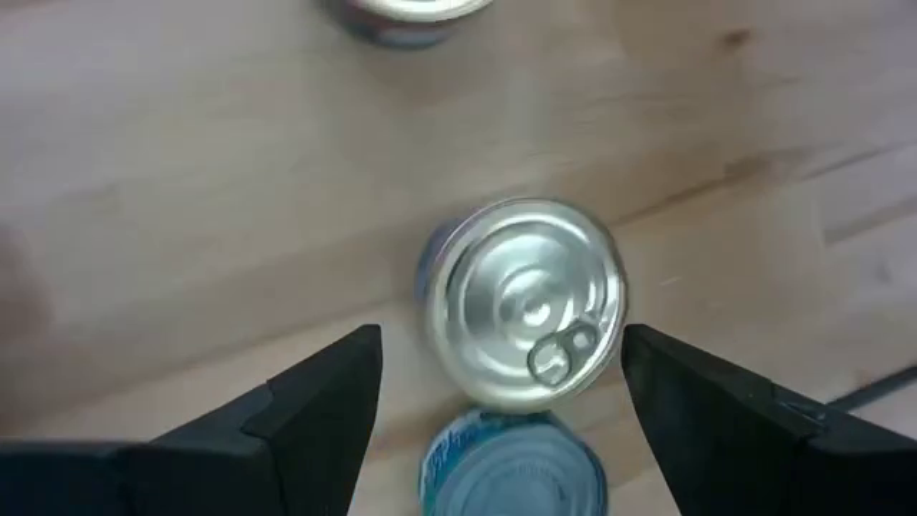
how far r the fingers from the silver-topped tin at (526, 300)
=> 0.072 metres
